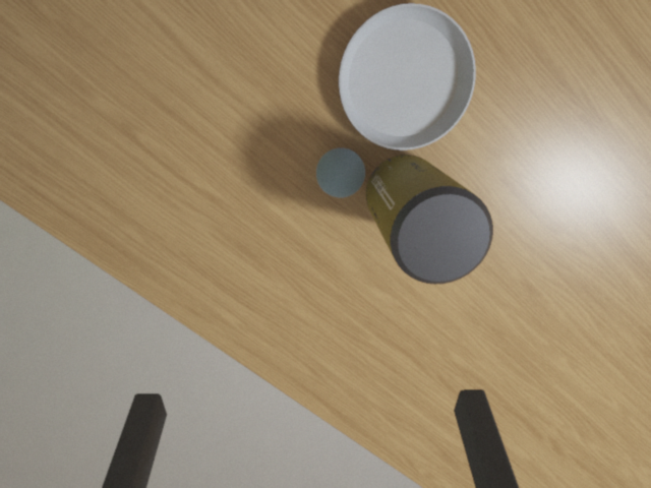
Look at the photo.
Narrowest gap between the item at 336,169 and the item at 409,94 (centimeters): 1.5
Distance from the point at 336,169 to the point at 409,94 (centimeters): 8.8
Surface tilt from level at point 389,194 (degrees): 90
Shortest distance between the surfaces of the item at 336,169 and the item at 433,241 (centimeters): 0.7
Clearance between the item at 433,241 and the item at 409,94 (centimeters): 0.6
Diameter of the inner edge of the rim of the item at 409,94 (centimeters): 10.2
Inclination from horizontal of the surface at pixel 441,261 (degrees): 0
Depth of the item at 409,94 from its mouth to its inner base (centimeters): 1.5
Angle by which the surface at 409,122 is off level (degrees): 0
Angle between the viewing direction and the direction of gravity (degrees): 21
